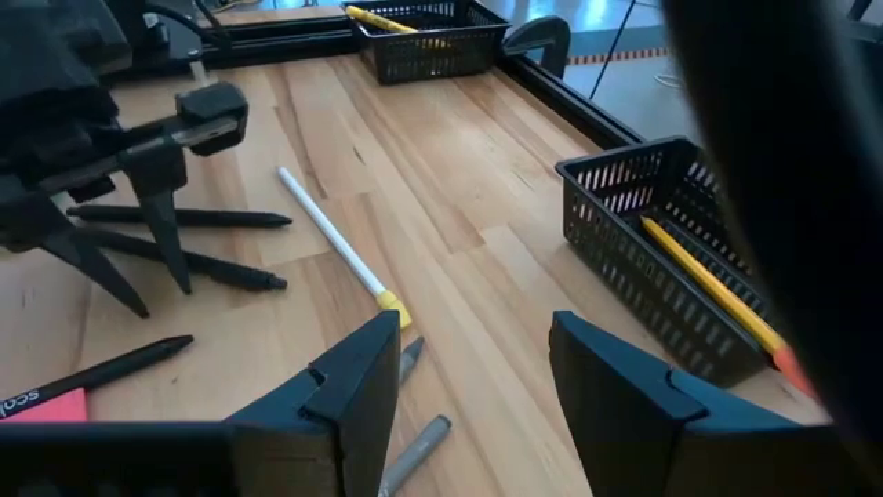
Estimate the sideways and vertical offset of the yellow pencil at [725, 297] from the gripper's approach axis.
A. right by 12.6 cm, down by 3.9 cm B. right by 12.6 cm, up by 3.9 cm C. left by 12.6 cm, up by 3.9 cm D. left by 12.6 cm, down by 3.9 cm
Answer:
A
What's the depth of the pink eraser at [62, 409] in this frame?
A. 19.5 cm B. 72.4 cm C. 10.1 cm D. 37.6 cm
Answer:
A
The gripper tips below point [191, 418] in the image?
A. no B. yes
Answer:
A
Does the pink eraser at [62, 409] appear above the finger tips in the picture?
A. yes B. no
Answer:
B
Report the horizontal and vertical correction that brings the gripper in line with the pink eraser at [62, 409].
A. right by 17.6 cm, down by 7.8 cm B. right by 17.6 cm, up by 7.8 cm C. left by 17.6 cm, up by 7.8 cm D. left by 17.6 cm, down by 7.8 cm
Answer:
D
